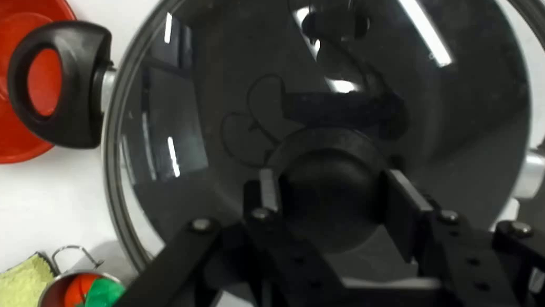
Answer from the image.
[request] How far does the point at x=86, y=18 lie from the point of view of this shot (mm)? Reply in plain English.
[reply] Looking through the camera, the point at x=86, y=18 is about 333 millimeters away.
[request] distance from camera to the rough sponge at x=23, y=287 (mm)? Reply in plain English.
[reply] In camera coordinates, the rough sponge at x=23, y=287 has a depth of 382 millimeters.
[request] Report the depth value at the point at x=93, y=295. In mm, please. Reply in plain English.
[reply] From where the picture was taken, the point at x=93, y=295 is about 348 millimeters away.
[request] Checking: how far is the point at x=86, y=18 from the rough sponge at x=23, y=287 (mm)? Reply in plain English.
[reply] A string stretched from the point at x=86, y=18 to the rough sponge at x=23, y=287 would measure 274 millimeters.
